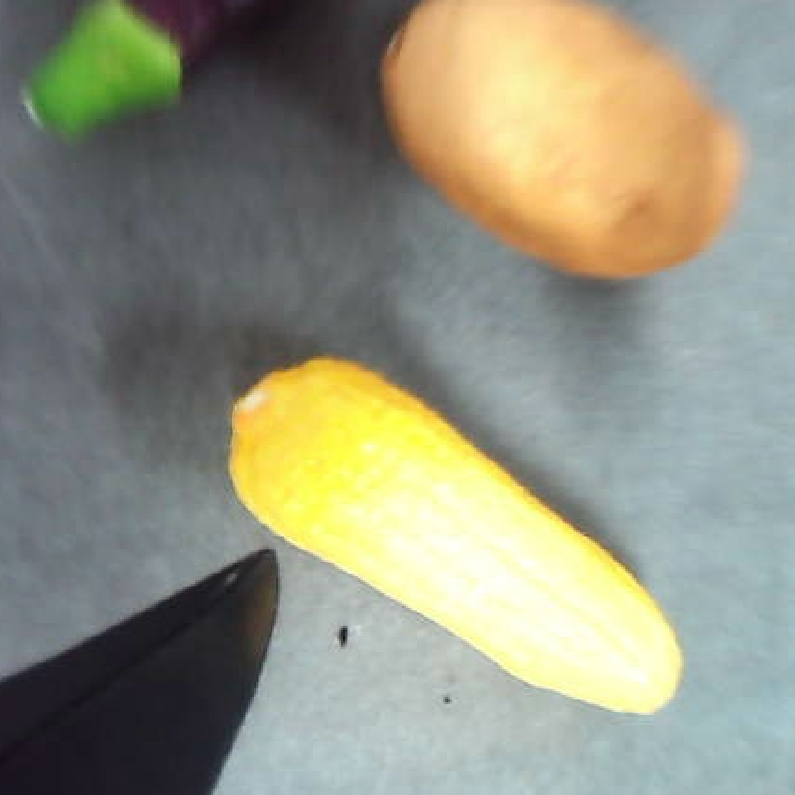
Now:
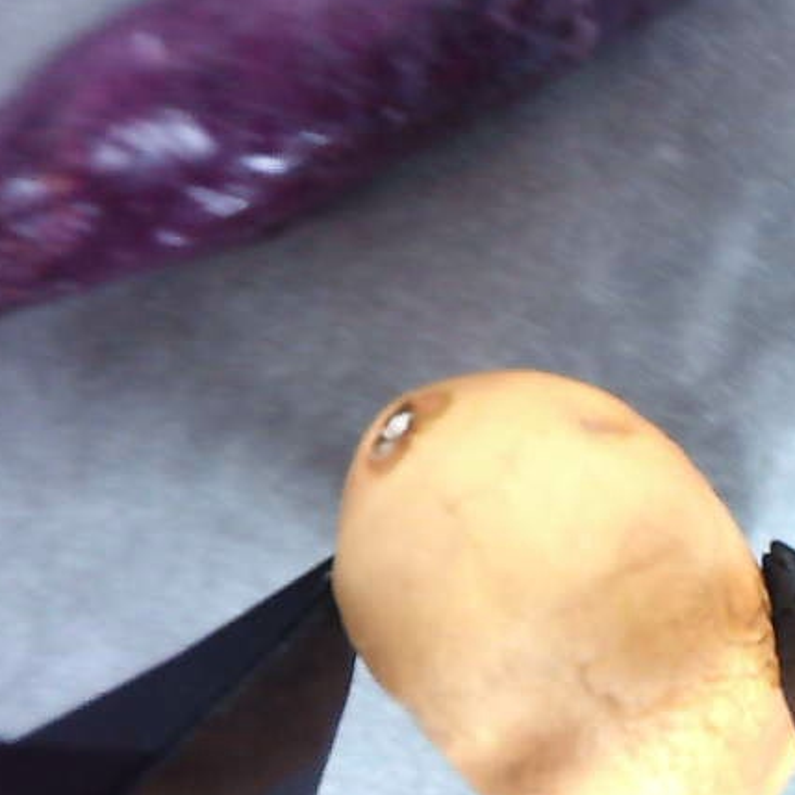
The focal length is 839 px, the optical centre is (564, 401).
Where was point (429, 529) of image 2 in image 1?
[502, 28]
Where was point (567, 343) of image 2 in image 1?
hidden
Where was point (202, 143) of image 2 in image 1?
out of view
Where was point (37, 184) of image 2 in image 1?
out of view
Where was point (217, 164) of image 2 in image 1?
out of view
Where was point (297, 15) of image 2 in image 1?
out of view
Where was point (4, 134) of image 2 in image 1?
out of view
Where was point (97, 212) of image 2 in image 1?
out of view
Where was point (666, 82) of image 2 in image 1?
out of view
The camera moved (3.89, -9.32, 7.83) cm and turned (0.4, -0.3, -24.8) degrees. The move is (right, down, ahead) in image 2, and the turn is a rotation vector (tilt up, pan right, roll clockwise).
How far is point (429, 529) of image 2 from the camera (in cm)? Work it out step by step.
In image 1: (502, 28)
Lens distortion: small
Without the rotation = (502, 28) rotated by (-0.4, 0.3, 24.8) degrees = (667, 44)
Disparity in y = 44 − 529 = -485 px
Pixels from centre = 44 − 401 = -357 px
Depth = (focal length × move down − pixels from centre × move ahead) / disparity = (839 × (-9.32) − (-357) × 7.83) / (-485) = (-7819.48 − (-2795.31)) / (-485) = -5024.17 / (-485) = 10.4 cm
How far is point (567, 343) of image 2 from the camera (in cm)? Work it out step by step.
In image 1: hidden, so can't triangulate
Estimated depth ≈ 16.7 cm
